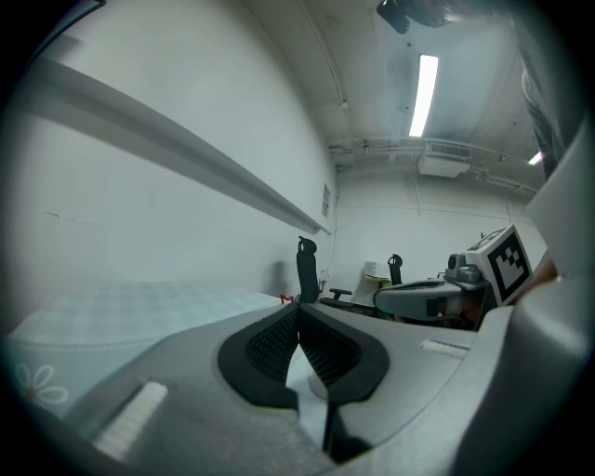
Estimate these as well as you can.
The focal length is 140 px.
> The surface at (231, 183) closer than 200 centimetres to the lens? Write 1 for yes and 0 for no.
1
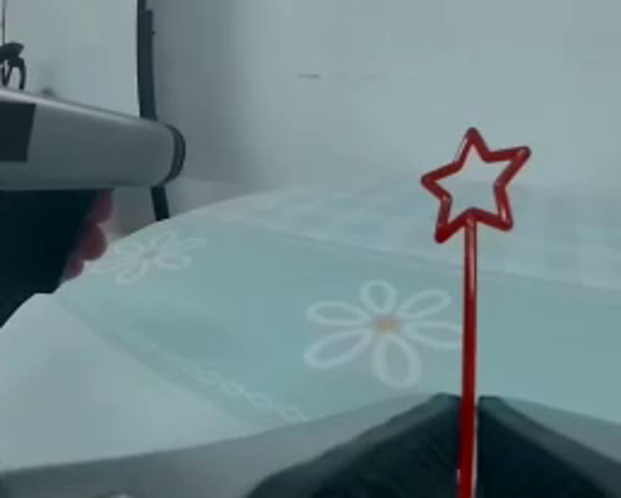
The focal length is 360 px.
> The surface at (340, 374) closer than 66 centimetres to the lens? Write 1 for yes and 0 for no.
1
